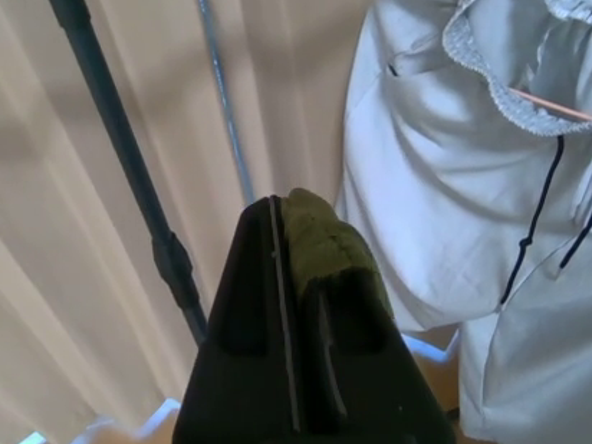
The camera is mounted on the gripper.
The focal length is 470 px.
**Question:** What distance is point (52, 164) from the camera at? Report lengths in millimetres.
**Answer:** Roughly 561 mm.

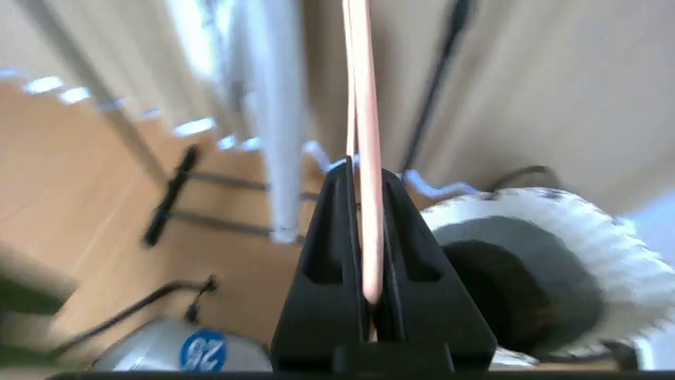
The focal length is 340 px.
**Question:** What distance is point (189, 245) from the camera at? Report lengths in millimetres.
**Answer:** Roughly 1075 mm.

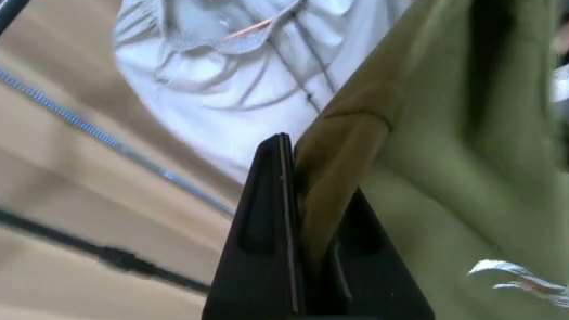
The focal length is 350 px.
**Question:** What distance is point (100, 85) from the camera at? Report lengths in millimetres.
**Answer:** Roughly 598 mm.

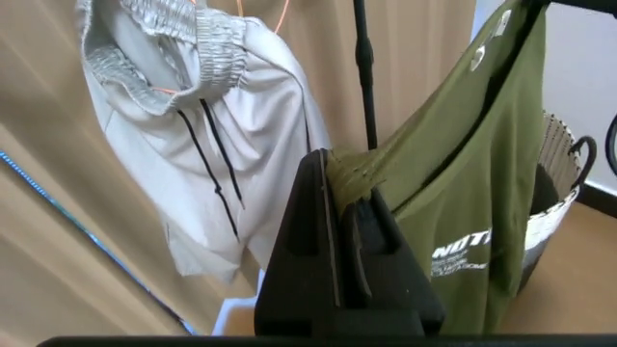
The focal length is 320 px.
**Question:** What distance is point (66, 161) from the camera at? Report lengths in millimetres.
**Answer:** Roughly 581 mm.

